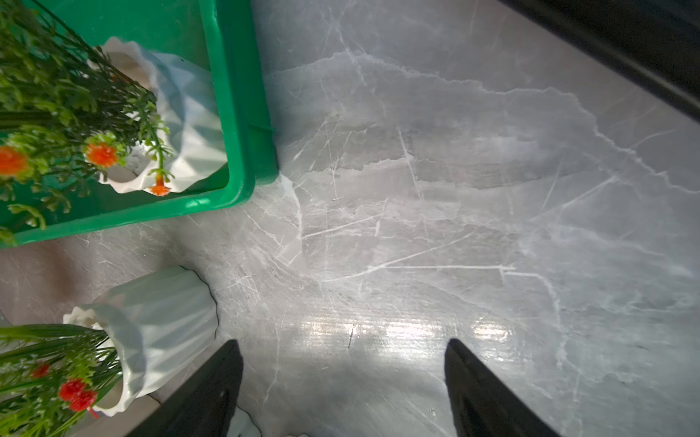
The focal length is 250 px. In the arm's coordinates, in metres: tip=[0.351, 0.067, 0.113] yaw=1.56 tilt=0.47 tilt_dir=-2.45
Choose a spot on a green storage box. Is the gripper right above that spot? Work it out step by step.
Green storage box: pixel (190, 29)
Going straight down, the gripper lands at: (384, 269)
Error right in the picture: about -0.176 m
Error up in the picture: about 0.187 m
Picture right, in the arm's axes = (cos(yaw), sin(yaw)) = (cos(1.56), sin(1.56)) = (0.011, 1.000)
Picture up, in the arm's axes = (-sin(yaw), cos(yaw)) = (-1.000, 0.011)
Move = error right * picture right + error up * picture up = -0.176 * (0.011, 1.000) + 0.187 * (-1.000, 0.011) = (-0.189, -0.174) m
Target = tip + move = (0.351, 0.067) + (-0.189, -0.174) = (0.162, -0.107) m
Length of the move = sqrt((-0.189)^2 + (-0.174)^2) = 0.257 m
Lined up (within 0.02 m)? 0.257 >= 0.02, so no
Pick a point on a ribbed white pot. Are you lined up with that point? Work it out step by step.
Ribbed white pot: pixel (156, 314)
Going straight down, the gripper lands at: (384, 269)
Error right in the picture: about -0.179 m
Error up in the picture: about -0.041 m
Picture right, in the arm's axes = (cos(yaw), sin(yaw)) = (cos(1.56), sin(1.56)) = (0.011, 1.000)
Picture up, in the arm's axes = (-sin(yaw), cos(yaw)) = (-1.000, 0.011)
Move = error right * picture right + error up * picture up = -0.179 * (0.011, 1.000) + (-0.041) * (-1.000, 0.011) = (0.039, -0.179) m
Target = tip + move = (0.351, 0.067) + (0.039, -0.179) = (0.390, -0.112) m
Length of the move = sqrt(0.039^2 + (-0.179)^2) = 0.183 m
Lined up (within 0.02 m)? 0.183 >= 0.02, so no
